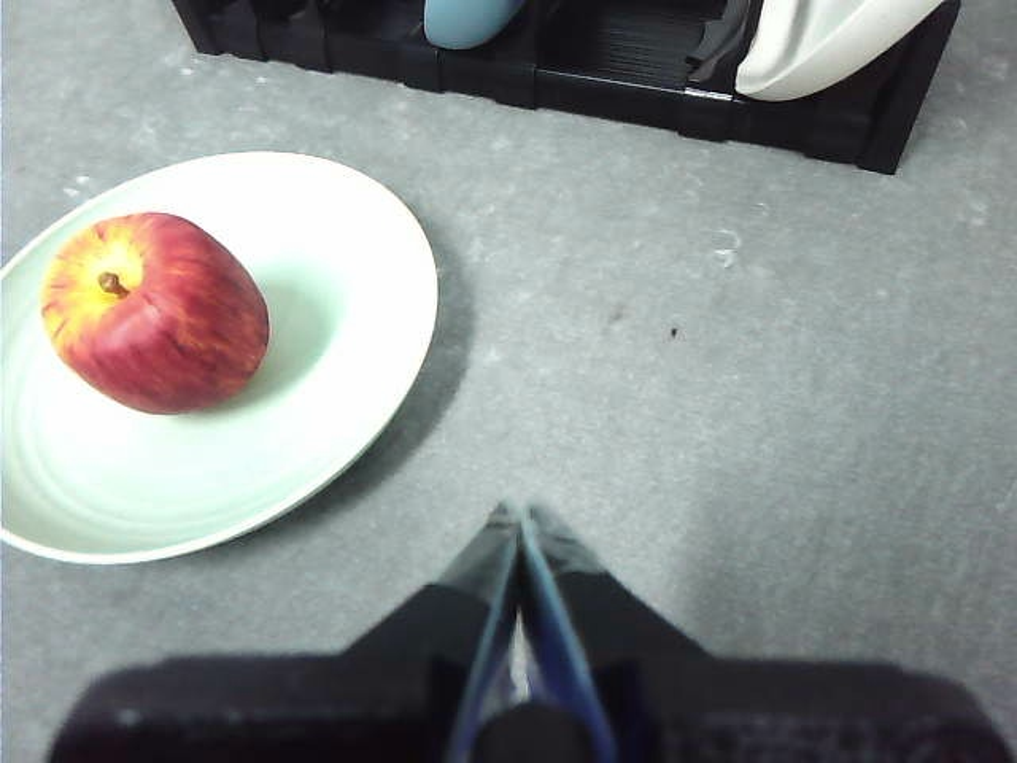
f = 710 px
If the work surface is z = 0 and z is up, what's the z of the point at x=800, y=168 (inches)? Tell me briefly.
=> Measured up from the work surface, the point at x=800, y=168 is at 0.0 in.
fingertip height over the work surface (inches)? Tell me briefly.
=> The tool tip's height over the work surface is 4.5 in.
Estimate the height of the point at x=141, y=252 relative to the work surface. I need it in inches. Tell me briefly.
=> Relative to the work surface, the height of the point at x=141, y=252 is 2.8 in.
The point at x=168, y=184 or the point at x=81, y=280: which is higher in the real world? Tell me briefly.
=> The one that's higher is the point at x=81, y=280.
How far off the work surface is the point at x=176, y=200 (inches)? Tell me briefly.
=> Relative to the work surface, the height of the point at x=176, y=200 is 0.7 in.
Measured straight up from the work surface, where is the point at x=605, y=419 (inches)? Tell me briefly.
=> Relative to the work surface, the height of the point at x=605, y=419 is 0.0 in.
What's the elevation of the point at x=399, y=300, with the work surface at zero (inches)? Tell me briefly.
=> The point at x=399, y=300 is 0.6 in above the work surface.
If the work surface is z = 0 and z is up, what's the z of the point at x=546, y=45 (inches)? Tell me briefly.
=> Measured up from the work surface, the point at x=546, y=45 is at 0.9 in.
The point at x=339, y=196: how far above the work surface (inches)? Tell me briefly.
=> Relative to the work surface, the height of the point at x=339, y=196 is 0.8 in.
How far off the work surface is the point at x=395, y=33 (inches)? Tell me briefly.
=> The point at x=395, y=33 is 0.9 in above the work surface.
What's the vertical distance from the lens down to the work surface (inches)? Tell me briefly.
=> The camera is 9.5 in above the work surface.
